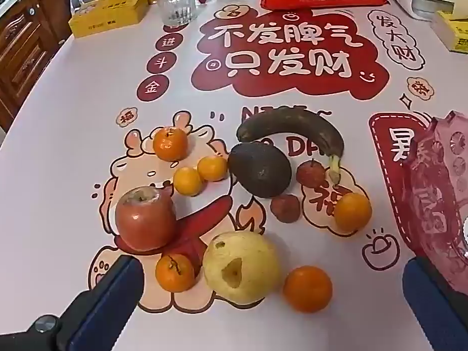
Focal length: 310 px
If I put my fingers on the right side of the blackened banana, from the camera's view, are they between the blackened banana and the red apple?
No
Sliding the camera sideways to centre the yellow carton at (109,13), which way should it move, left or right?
Left
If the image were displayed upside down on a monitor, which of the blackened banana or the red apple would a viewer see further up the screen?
The red apple
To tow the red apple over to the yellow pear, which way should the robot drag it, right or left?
Right
